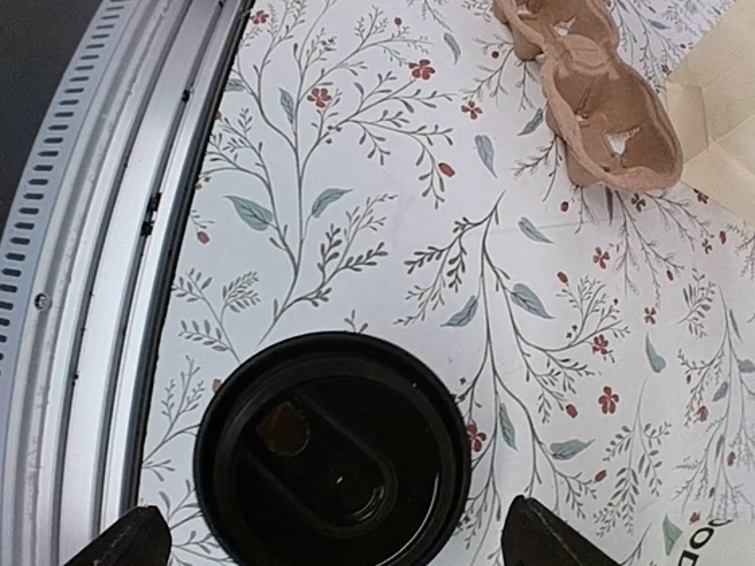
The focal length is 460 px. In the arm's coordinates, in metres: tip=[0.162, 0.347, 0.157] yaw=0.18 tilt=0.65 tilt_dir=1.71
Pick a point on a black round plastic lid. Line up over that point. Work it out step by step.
Black round plastic lid: at (332, 463)
Where the gripper would land: (329, 502)
Offset right in the picture: about 0.001 m
Offset up in the picture: about 0.011 m
Picture right, in the arm's axes = (cos(yaw), sin(yaw)) = (cos(0.18), sin(0.18)) = (0.984, 0.179)
Picture up, in the arm's axes = (-sin(yaw), cos(yaw)) = (-0.179, 0.984)
Move = offset right * picture right + offset up * picture up = 0.001 * (0.984, 0.179) + 0.011 * (-0.179, 0.984) = (-0.001, 0.011) m
Target = tip + move = (0.162, 0.347) + (-0.001, 0.011) = (0.161, 0.358) m
Distance to move = sqrt((-0.001)^2 + 0.011^2) = 0.011 m
Already lined up (within 0.02 m)? 0.011 < 0.02, so yes
